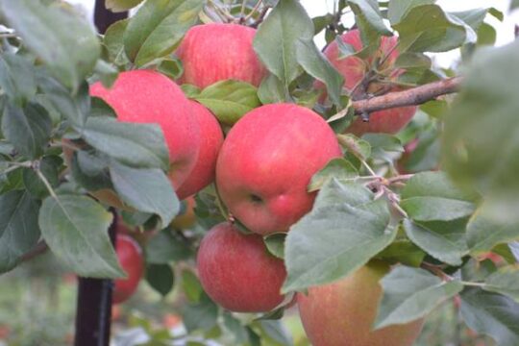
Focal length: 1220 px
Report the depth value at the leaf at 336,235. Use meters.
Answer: 0.684 meters
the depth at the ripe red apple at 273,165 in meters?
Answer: 0.756 meters
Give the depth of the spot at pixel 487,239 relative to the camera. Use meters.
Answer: 0.706 meters
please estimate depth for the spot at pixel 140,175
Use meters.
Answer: 0.711 meters
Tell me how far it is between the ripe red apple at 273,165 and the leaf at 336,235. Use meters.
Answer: 0.089 meters
